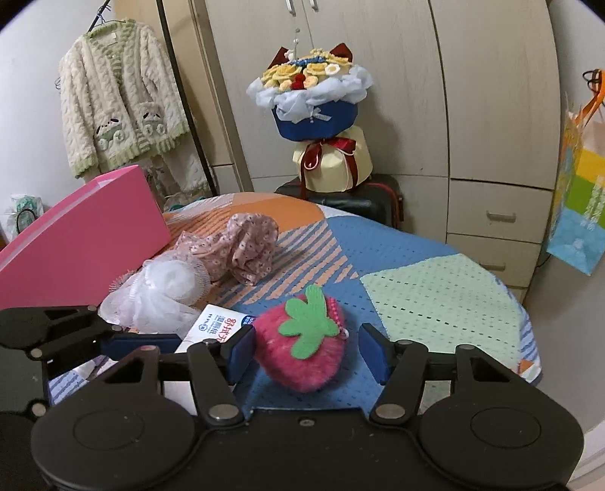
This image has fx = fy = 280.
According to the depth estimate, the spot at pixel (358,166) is 63 centimeters from the camera.
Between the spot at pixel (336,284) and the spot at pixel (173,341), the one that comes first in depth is the spot at pixel (173,341).
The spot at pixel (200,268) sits 19 centimeters from the camera.
